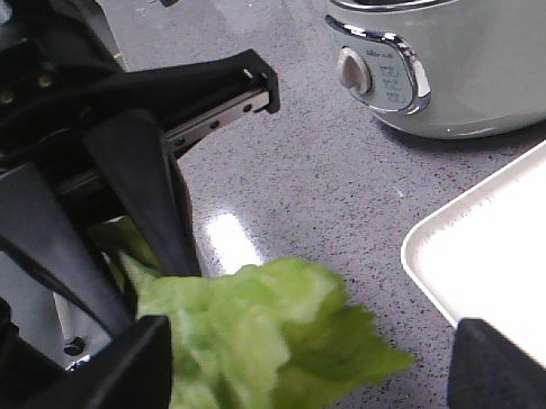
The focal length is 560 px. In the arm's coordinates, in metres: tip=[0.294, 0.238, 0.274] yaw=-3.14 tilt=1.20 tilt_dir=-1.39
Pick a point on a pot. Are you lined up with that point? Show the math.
Pot: at (456, 51)
Where the gripper would land if lowered vertically: (316, 357)
Error right in the picture: about 0.055 m
Error up in the picture: about 0.286 m
Picture right, in the arm's axes = (cos(yaw), sin(yaw)) = (cos(-3.14), sin(-3.14)) = (-1.000, -0.002)
Picture up, in the arm's axes = (-sin(yaw), cos(yaw)) = (0.002, -1.000)
Move = error right * picture right + error up * picture up = 0.055 * (-1.000, -0.002) + 0.286 * (0.002, -1.000) = (-0.054, -0.286) m
Goal = tip + move = (0.294, 0.238) + (-0.054, -0.286) = (0.240, -0.048) m
Length of the move = sqrt((-0.054)^2 + (-0.286)^2) = 0.291 m
Lined up (within 0.02 m)? 0.291 >= 0.02, so no
